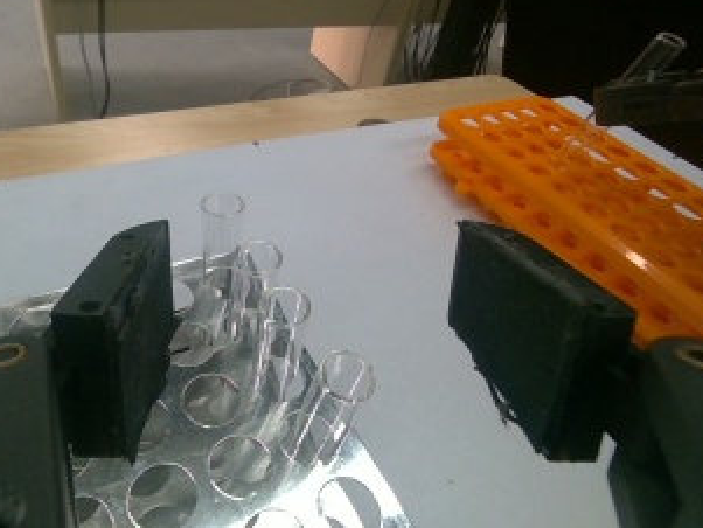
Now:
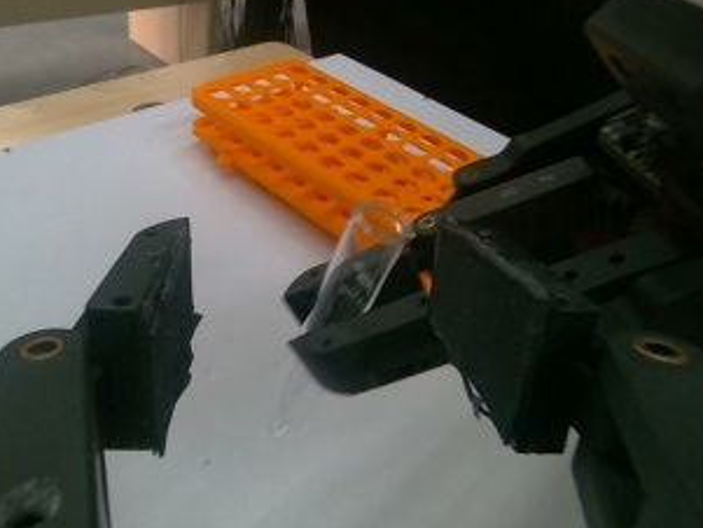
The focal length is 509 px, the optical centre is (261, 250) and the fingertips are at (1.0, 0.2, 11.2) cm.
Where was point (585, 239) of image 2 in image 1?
out of view
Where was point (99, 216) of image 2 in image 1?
[340, 220]
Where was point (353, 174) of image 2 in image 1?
[616, 226]
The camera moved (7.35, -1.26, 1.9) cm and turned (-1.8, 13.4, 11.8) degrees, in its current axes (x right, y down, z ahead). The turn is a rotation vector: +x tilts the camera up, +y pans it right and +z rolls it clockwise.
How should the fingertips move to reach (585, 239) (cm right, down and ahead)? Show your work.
Match in image 1: out of view, so can't triangulate
Estimated depth ≈ 14.4 cm
Right of the camera = (x − centre x) × depth / focal length = (585 − 261) × 14.4 / 509 = 9.2 cm
Down from the camera = (y − centre y) × depth / focal length = (239 − 250) × 14.4 / 509 = -0.3 cm
Offset = (right, down, depth) − fingertips = (9.2, -0.3, 14.4) − (1.0, 0.2, 11.2) = (8.2, -0.5, 3.2) cm
Would the fingertips close on that exact spot? no
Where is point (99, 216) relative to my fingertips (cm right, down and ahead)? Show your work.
Match in image 1: (340, 220)
Lens distortion: small
With the camera's turn undone = (340, 220) rotated by (1.8, -13.4, -11.8) degrees = (212, 201)
Parallax in x = 212 − 99 = 113 px
Pixels from centre = 212 − 261 = -49 px
Depth = (focal length × move right − pixels from centre × move ahead) / parallax = (509 × 7.35 − (-49) × 1.9) / 113 = (3741.15 − (-93.1)) / 113 = 3834.25 / 113 = 33.9 cm
Right of the camera = (x − centre x) × depth / focal length = (99 − 261) × 33.9 / 509 = -10.8 cm
Down from the camera = (y − centre y) × depth / focal length = (216 − 250) × 33.9 / 509 = -2.3 cm
Offset = (right, down, depth) − fingertips = (-10.8, -2.3, 33.9) − (1.0, 0.2, 11.2) = (-11.8, -2.5, 22.7) cm
Would the fingertips close on that exact spot? no
